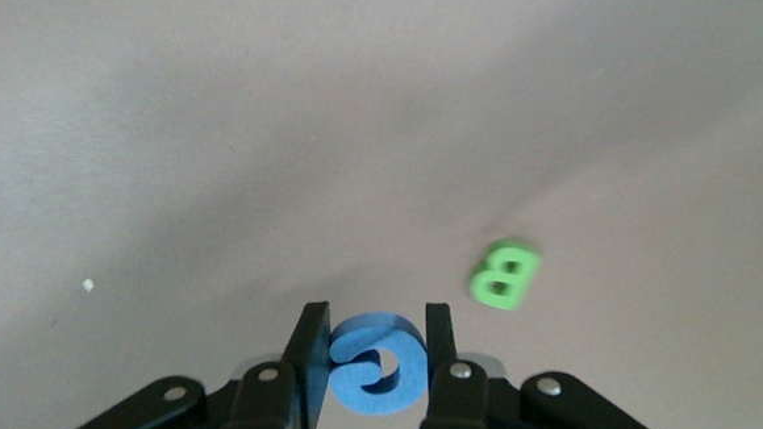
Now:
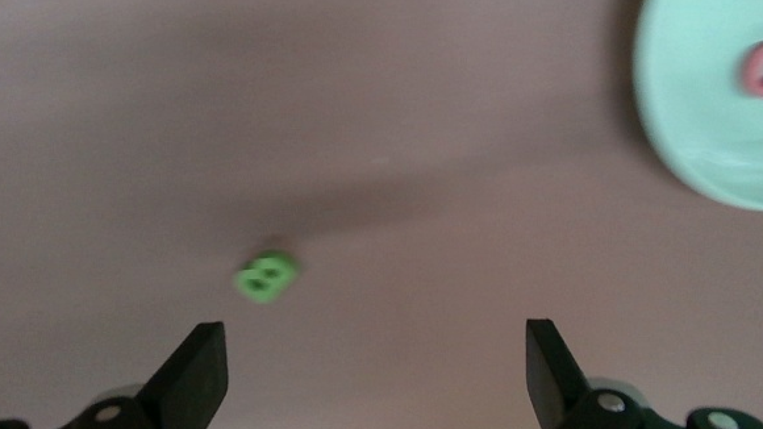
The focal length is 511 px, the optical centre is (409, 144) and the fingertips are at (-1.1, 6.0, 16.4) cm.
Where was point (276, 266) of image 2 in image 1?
[517, 255]
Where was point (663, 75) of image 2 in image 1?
out of view
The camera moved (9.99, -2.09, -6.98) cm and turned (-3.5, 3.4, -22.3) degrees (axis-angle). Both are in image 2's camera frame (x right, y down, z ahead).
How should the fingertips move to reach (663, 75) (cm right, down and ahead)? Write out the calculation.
Same point in image 1: out of view, so can't triangulate
Depth ≈ 26.5 cm
Right of the camera = (x - centre x) × depth / focal length = (663 - 409) × 26.5 / 511 = 13.2 cm
Down from the camera = (y - centre y) × depth / focal length = (75 - 144) × 26.5 / 511 = -3.6 cm
From the fingertips = (right, down, depth) - fingertips = (13.2, -3.6, 26.5) - (-1.1, 6.0, 16.4) = (14.3, -9.6, 10.1) cm
If I closed now, would that point be between the fingertips? no
